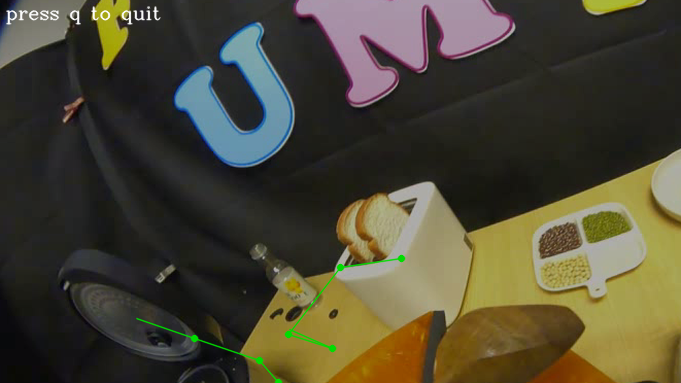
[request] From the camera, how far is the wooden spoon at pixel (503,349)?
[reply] roughly 0.062m
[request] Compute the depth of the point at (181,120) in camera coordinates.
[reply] roughly 0.751m
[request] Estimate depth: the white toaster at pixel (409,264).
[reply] roughly 0.387m
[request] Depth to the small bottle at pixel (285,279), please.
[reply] roughly 0.659m
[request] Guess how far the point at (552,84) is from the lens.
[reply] roughly 0.488m
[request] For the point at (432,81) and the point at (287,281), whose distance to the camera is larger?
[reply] the point at (287,281)
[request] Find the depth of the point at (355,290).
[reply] roughly 0.435m
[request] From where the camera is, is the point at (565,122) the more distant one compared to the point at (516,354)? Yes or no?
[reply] yes
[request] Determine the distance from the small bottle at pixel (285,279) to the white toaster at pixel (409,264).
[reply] roughly 0.353m
